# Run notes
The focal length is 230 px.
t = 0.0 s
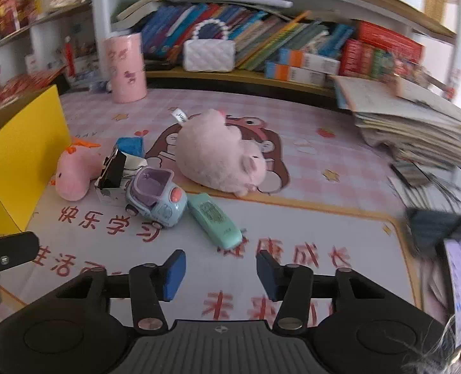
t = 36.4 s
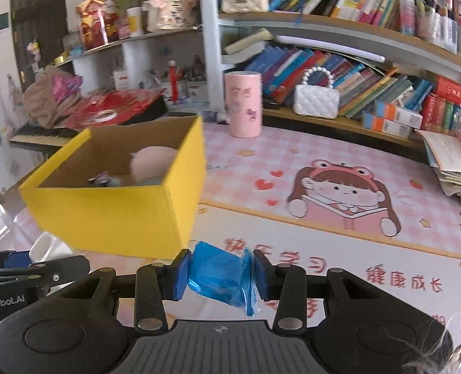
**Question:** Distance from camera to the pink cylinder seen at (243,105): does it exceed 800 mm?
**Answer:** no

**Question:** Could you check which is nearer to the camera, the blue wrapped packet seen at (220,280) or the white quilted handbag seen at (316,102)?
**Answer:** The blue wrapped packet is closest.

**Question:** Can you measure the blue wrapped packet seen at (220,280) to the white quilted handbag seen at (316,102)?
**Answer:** approx 594 mm

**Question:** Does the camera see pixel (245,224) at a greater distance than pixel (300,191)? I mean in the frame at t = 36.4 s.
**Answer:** no

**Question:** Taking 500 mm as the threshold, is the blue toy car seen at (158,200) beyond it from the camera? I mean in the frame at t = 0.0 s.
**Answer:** no

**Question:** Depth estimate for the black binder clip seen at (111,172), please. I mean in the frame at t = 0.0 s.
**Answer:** Approximately 228 mm.

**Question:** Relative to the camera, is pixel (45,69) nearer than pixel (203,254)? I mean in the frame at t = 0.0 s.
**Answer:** no

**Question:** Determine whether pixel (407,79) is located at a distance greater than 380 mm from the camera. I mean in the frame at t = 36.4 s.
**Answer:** yes

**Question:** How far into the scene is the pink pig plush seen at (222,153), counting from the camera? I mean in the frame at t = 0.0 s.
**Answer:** Estimated at 246 mm.

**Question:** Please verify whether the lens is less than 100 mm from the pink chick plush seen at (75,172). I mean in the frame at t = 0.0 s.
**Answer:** no

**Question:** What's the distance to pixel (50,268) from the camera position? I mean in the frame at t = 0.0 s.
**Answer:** 181 mm, roughly.

